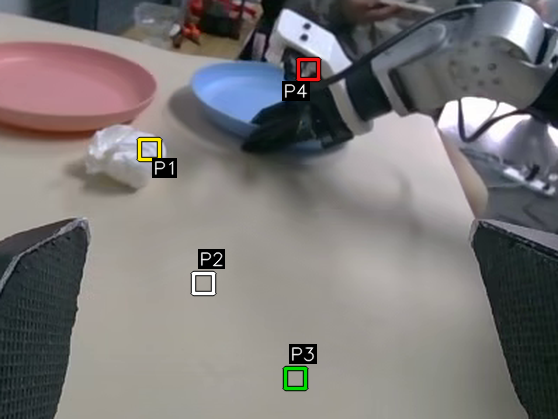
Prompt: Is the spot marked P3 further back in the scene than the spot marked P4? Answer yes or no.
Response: No

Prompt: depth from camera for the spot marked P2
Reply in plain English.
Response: Around 33.4 centimeters.

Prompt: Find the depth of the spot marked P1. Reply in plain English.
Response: Roughly 40.4 centimeters.

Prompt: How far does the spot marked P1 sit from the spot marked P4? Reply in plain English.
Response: Roughly 14.5 centimeters in a straight line.

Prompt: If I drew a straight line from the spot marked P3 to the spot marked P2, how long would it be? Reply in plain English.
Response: Approximately 8.3 centimeters.

